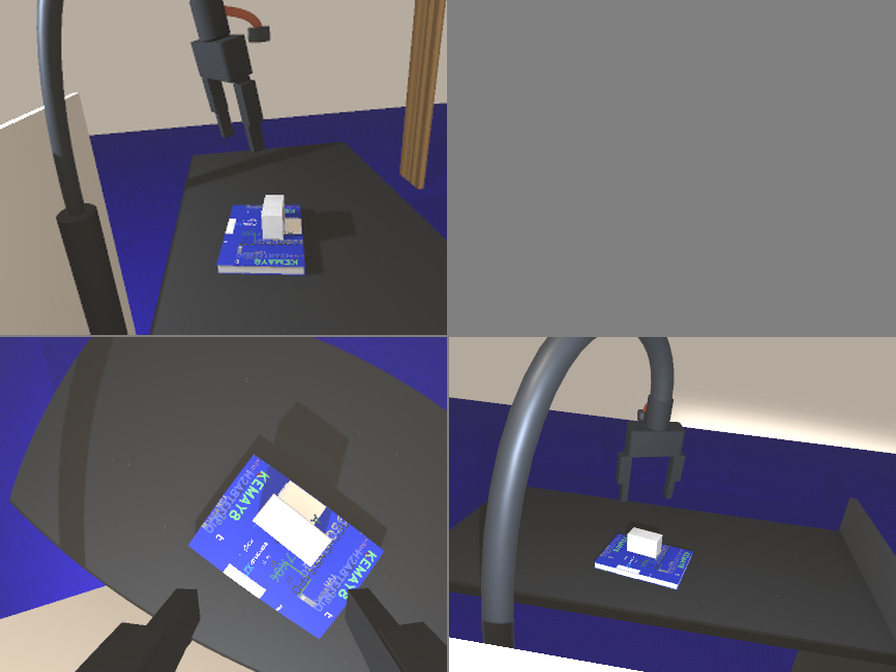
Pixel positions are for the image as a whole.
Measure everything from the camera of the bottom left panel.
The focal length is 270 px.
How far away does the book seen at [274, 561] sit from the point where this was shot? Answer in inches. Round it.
13 inches
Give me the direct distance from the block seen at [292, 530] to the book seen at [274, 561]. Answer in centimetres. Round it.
7 centimetres
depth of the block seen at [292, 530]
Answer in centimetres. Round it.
27 centimetres
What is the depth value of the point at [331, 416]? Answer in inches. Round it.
14 inches
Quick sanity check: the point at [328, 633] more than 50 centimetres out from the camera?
no
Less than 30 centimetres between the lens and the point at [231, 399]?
no
